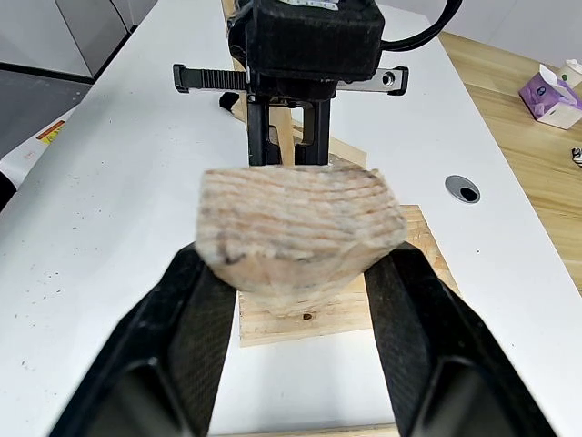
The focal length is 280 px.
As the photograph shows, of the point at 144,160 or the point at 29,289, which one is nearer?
the point at 29,289

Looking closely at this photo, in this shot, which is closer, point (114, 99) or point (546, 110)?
point (114, 99)

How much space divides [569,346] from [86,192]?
0.558m

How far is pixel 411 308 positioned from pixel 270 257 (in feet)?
0.108

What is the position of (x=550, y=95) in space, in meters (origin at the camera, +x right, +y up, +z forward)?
(0.550, 0.285, 0.589)

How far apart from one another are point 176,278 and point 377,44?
4.25 inches

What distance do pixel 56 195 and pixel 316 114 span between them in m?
0.294

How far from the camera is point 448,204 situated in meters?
0.391

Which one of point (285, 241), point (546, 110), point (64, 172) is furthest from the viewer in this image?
point (546, 110)

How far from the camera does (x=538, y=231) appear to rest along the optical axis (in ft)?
1.285

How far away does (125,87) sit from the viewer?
1.309ft

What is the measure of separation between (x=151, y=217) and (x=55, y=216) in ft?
0.291

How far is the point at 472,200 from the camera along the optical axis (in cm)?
40.3

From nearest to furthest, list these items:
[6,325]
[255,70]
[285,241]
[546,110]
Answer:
[285,241]
[255,70]
[6,325]
[546,110]

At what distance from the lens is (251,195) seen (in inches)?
2.72

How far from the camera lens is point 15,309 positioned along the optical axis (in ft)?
0.739

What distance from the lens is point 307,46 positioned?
0.101m

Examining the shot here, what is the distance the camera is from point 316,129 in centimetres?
16.5

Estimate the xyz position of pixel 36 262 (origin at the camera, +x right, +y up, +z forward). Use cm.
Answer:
(-23.5, -3.2, 24.8)

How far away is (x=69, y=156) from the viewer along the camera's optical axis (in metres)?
0.318

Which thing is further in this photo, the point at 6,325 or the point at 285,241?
the point at 6,325

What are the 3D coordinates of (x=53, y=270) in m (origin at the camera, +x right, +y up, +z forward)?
(-0.219, -0.040, 0.247)

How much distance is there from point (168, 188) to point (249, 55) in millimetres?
251
